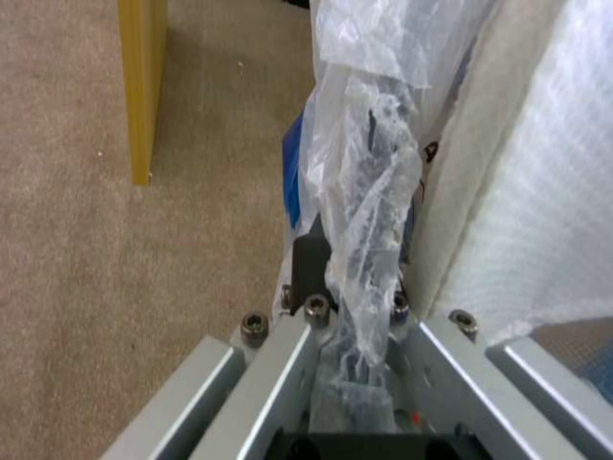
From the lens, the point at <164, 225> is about 52.3 cm away.
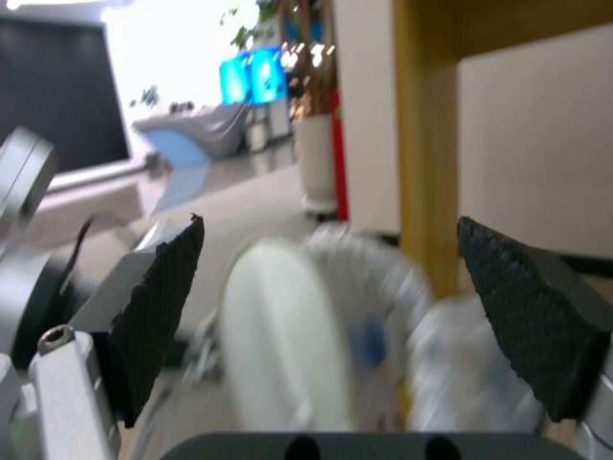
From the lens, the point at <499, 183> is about 116.0 cm away.
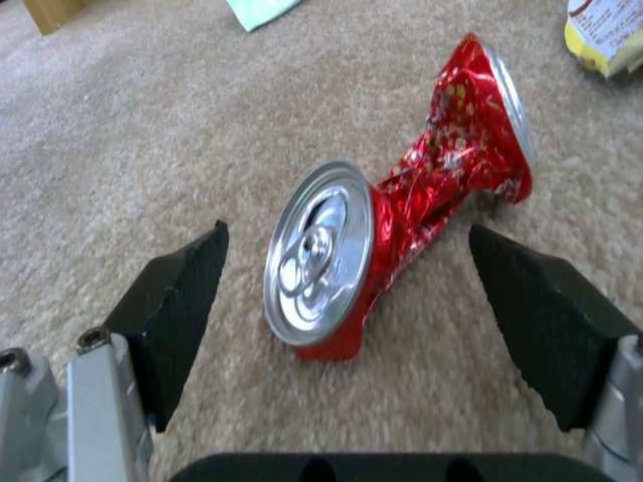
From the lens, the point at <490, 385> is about 10.8 cm away.
